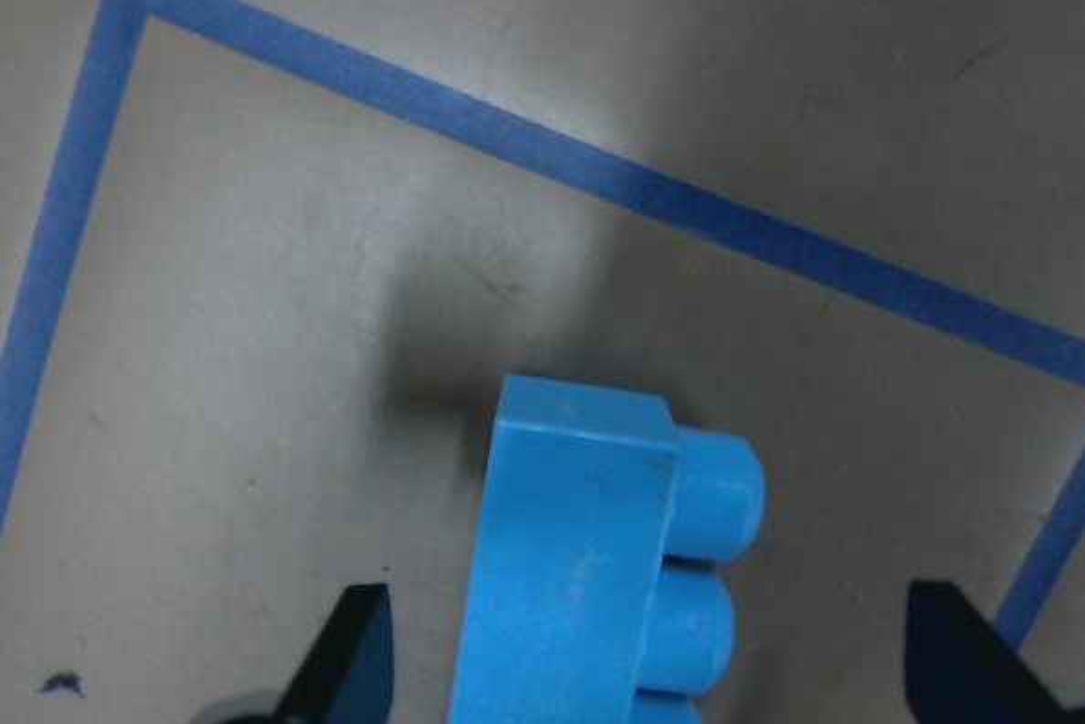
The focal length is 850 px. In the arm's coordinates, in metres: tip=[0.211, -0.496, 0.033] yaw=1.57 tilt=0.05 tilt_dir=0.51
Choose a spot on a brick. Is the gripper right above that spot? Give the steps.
Brick: pixel (585, 564)
Where the gripper would land: (650, 570)
Gap right in the picture ~ -0.013 m
Gap up in the picture ~ 0.002 m
Picture right, in the arm's axes = (cos(yaw), sin(yaw)) = (cos(1.57), sin(1.57)) = (0.001, 1.000)
Picture up, in the arm's axes = (-sin(yaw), cos(yaw)) = (-1.000, 0.001)
Move = gap right * picture right + gap up * picture up = -0.013 * (0.001, 1.000) + 0.002 * (-1.000, 0.001) = (-0.002, -0.013) m
Goal = tip + move = (0.211, -0.496) + (-0.002, -0.013) = (0.209, -0.509) m
Length of the move = sqrt((-0.002)**2 + (-0.013)**2) = 0.013 m
Lined up (within 0.02 m)? 0.013 < 0.02, so yes
